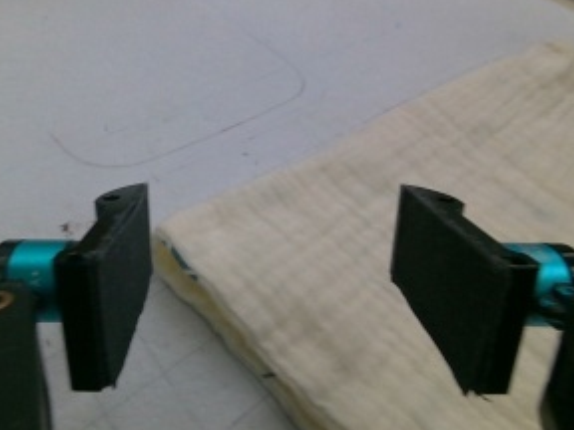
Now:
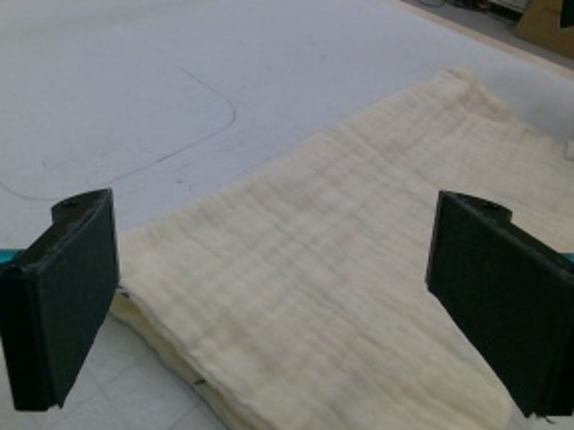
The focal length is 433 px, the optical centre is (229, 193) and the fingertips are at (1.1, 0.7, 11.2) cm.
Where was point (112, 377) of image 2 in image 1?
[175, 361]
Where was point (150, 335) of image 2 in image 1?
[216, 320]
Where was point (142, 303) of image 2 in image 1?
[211, 287]
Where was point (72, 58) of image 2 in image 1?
[134, 17]
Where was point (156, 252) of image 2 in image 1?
[224, 231]
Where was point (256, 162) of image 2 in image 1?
[327, 137]
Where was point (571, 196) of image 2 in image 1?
out of view
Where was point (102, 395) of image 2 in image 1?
[165, 379]
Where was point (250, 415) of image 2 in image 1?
[324, 418]
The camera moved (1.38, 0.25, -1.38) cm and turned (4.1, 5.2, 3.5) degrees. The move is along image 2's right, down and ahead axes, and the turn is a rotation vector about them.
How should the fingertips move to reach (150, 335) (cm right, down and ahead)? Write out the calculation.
In image 1: (216, 320)
Lens distortion: small
Without the rotation = (216, 320) rotated by (-4.1, -5.2, -3.5) degrees = (185, 357)
Shift in x = 185 - 150 = 35 px
Pixels from centre = 185 - 229 = -44 px
Depth = (focal length × move right - pixels from centre × move ahead) / shift = (433 × 1.38 - (-44) × (-1.38)) / 35 = (597.54 - 60.72) / 35 = 536.82 / 35 = 15.3 cm
Right of the camera = (x - centre x) × depth / focal length = (150 - 229) × 15.3 / 433 = -2.8 cm
Down from the camera = (y - centre y) × depth / focal length = (335 - 193) × 15.3 / 433 = 5.0 cm
Offset = (right, down, depth) - fingertips = (-2.8, 5.0, 15.3) - (1.1, 0.7, 11.2) = (-3.9, 4.3, 4.1) cm
Between the fingers? no
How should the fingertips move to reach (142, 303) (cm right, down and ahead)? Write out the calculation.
In image 1: (211, 287)
Lens distortion: small
Without the rotation = (211, 287) rotated by (-4.1, -5.2, -3.5) degrees = (178, 323)
Shift in x = 178 - 142 = 36 px
Pixels from centre = 178 - 229 = -51 px
Depth = (focal length × move right - pixels from centre × move ahead) / shift = (433 × 1.38 - (-51) × (-1.38)) / 36 = (597.54 - 70.38) / 36 = 527.16 / 36 = 14.6 cm
Right of the camera = (x - centre x) × depth / focal length = (142 - 229) × 14.6 / 433 = -2.9 cm
Down from the camera = (y - centre y) × depth / focal length = (303 - 193) × 14.6 / 433 = 3.7 cm
Offset = (right, down, depth) - fingertips = (-2.9, 3.7, 14.6) - (1.1, 0.7, 11.2) = (-4.0, 3.0, 3.4) cm
Between the fingers? no
